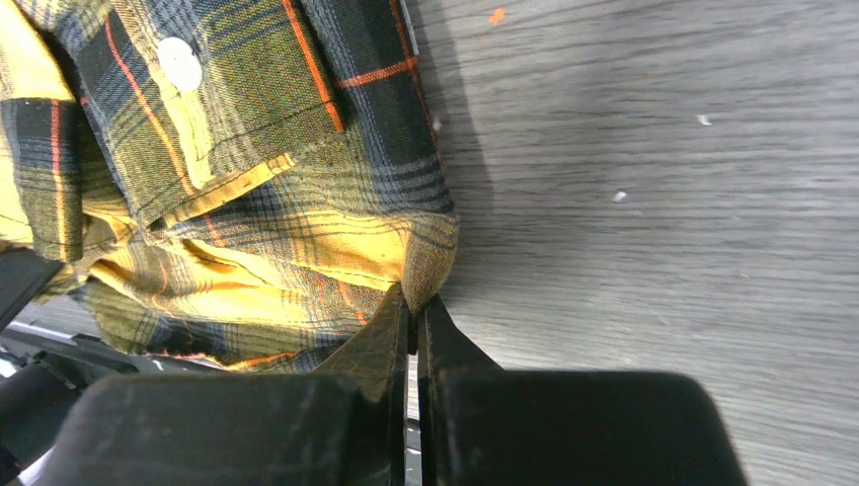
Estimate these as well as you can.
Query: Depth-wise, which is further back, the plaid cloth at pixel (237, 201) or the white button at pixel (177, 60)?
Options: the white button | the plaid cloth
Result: the plaid cloth
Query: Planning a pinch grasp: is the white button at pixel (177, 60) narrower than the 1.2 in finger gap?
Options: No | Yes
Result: Yes
